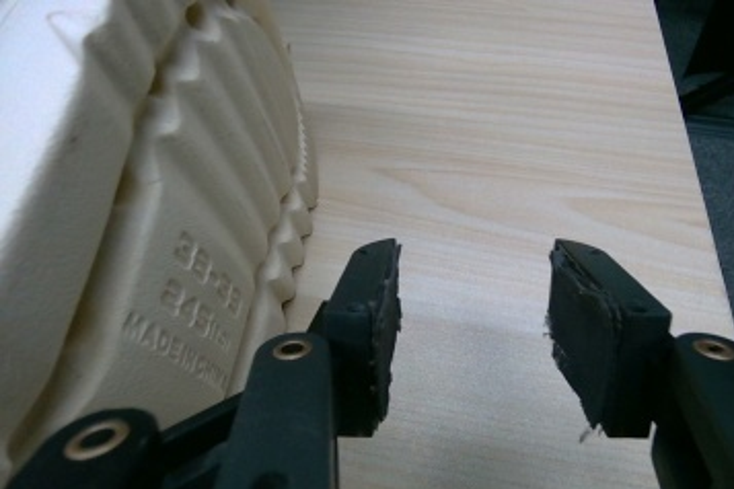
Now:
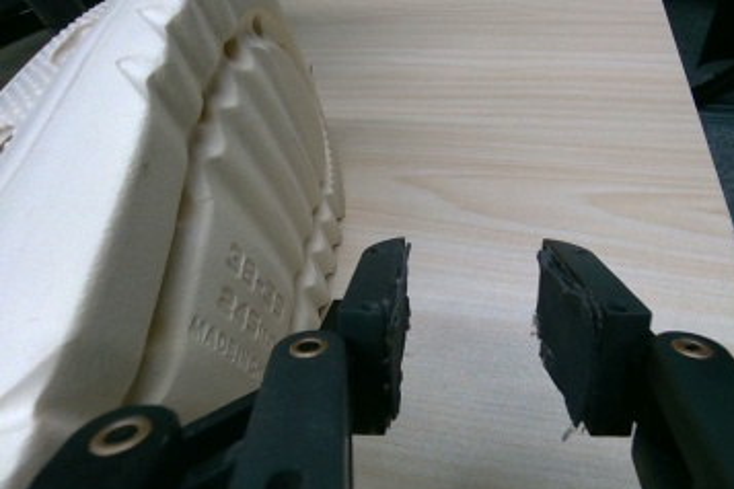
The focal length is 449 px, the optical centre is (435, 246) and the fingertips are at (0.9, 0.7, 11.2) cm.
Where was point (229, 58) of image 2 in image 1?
[191, 26]
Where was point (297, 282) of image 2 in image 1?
[258, 275]
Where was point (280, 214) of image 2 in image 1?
[243, 201]
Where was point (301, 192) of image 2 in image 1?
[268, 178]
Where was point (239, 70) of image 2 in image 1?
[203, 41]
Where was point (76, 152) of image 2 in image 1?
out of view
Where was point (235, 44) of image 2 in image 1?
[200, 11]
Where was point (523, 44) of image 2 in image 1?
[514, 39]
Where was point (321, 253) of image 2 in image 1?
[289, 244]
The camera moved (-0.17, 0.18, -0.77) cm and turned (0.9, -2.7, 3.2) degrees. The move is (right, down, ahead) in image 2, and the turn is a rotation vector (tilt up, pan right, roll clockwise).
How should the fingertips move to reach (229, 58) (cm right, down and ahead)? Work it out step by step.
Match in image 1: (191, 26)
Lens distortion: small
Without the rotation = (191, 26) rotated by (-0.9, 2.7, -3.2) degrees = (208, 53)
Parallax in x = 208 - 229 = -21 px
Pixels from centre = 208 - 435 = -227 px
Depth = (focal length * move right - pixels from centre * move ahead) / parallax = (449 * (-0.17) - (-227) * (-0.77)) / (-21) = (-76.33 - 174.79) / (-21) = -251.12 / (-21) = 12.0 cm
Right of the camera = (x - centre x) * depth / focal length = (229 - 435) * 12.0 / 449 = -5.5 cm
Down from the camera = (y - centre y) * depth / focal length = (58 - 246) * 12.0 / 449 = -5.0 cm
Offset = (right, down, depth) - fingertips = (-5.5, -5.0, 12.0) - (0.9, 0.7, 11.2) = (-6.4, -5.7, 0.8) cm
Between the fingers? no
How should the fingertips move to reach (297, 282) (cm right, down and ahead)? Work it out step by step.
Match in image 1: (258, 275)
Lens distortion: small, but the shift is too small to rely on once the turn is undone
Estimated depth ≈ 14.7 cm
Right of the camera = (x - centre x) * depth / focal length = (297 - 435) * 14.7 / 449 = -4.5 cm
Down from the camera = (y - centre y) * depth / focal length = (282 - 246) * 14.7 / 449 = 1.2 cm
Offset = (right, down, depth) - fingertips = (-4.5, 1.2, 14.7) - (0.9, 0.7, 11.2) = (-5.4, 0.5, 3.5) cm
Between the fingers? no
